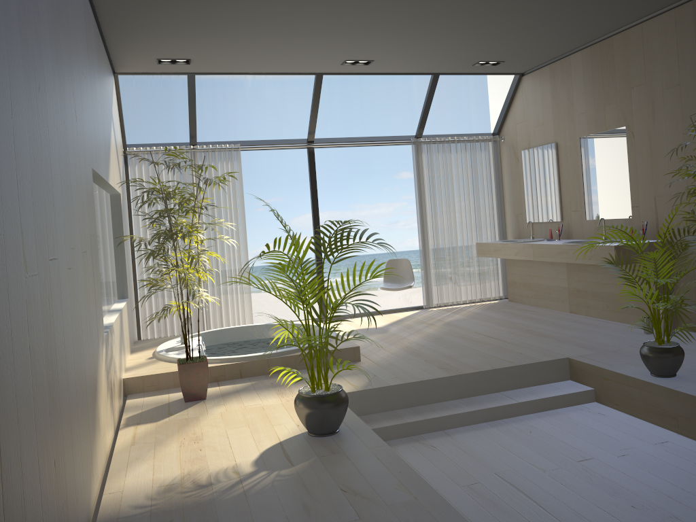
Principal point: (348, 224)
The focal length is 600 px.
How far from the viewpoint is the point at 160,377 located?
4.46 metres

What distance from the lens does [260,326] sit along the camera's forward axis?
6.19 m

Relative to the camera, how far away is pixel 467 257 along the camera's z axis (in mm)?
7499

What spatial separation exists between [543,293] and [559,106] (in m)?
2.10

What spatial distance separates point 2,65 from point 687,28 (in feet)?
16.7

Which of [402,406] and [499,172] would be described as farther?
[499,172]

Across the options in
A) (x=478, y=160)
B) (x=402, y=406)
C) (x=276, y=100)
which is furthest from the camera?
(x=276, y=100)

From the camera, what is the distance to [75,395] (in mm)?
2334

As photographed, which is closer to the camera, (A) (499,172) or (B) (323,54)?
(B) (323,54)

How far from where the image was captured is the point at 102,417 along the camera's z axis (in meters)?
3.10

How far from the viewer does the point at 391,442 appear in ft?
12.4

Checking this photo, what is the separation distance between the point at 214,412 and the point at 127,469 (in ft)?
2.83

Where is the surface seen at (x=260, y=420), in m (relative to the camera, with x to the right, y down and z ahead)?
(-0.52, 1.17, 3.59)

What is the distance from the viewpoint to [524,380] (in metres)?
4.42

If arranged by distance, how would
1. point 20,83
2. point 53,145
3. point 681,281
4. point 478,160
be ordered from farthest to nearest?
1. point 478,160
2. point 681,281
3. point 53,145
4. point 20,83

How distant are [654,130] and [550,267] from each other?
194 centimetres

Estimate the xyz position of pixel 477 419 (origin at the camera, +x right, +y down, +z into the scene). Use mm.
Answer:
(862, 1293, 4006)

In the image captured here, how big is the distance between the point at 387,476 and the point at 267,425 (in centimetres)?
104

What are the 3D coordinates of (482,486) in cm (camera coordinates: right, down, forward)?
(69, 134, 309)

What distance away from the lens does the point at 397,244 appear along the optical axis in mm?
17680

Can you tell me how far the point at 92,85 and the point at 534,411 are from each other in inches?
143

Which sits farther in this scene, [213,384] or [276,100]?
[276,100]

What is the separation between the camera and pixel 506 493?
118 inches
